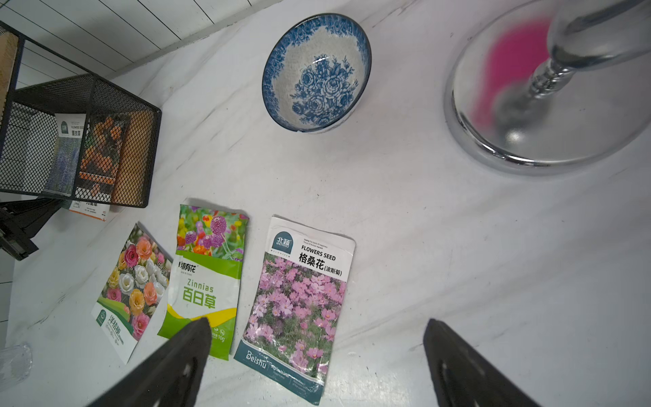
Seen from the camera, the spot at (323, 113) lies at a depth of 0.274 meters.
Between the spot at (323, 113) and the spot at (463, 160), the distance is 0.159 meters.
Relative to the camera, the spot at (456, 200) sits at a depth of 0.228 meters.
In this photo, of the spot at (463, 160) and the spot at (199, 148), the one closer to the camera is the spot at (463, 160).
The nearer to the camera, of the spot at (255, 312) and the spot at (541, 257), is the spot at (541, 257).
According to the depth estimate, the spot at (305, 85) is 0.283 meters from the camera.
